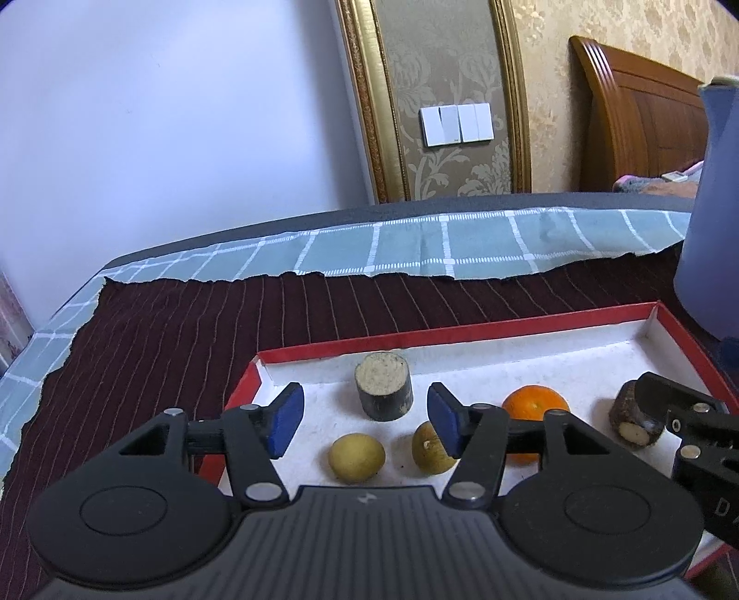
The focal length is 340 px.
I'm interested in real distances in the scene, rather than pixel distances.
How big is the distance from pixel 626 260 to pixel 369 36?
617 millimetres

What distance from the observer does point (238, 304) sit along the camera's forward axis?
1.185 ft

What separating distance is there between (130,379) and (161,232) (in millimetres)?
637

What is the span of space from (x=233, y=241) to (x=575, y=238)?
0.511m

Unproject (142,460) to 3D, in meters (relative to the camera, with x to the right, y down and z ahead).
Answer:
(-0.052, 0.036, 0.062)

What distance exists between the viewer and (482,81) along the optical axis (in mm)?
637

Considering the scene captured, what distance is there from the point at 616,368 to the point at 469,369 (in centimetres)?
11.4

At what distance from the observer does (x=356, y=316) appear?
1.016 feet

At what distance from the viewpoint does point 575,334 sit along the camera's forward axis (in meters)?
0.218

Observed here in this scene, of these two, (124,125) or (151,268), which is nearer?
(151,268)

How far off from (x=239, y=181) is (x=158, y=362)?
592 mm

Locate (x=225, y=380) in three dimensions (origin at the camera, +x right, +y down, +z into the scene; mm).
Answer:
(-117, 62, 269)

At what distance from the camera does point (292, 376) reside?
0.244m

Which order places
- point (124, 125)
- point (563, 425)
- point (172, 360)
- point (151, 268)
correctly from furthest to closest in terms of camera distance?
point (124, 125), point (151, 268), point (172, 360), point (563, 425)

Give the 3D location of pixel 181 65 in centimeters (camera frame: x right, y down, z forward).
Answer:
(-43.3, -56.6, 57.7)

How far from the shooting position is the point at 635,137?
0.674 meters

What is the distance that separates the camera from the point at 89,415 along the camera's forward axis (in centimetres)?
25.3

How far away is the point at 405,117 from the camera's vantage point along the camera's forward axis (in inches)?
26.11

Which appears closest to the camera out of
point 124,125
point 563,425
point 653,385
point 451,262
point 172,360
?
point 563,425

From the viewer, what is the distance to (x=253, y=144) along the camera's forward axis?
28.46 inches

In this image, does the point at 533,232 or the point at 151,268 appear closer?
the point at 533,232

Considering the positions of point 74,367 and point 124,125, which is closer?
point 74,367

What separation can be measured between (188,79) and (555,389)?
89.3 centimetres
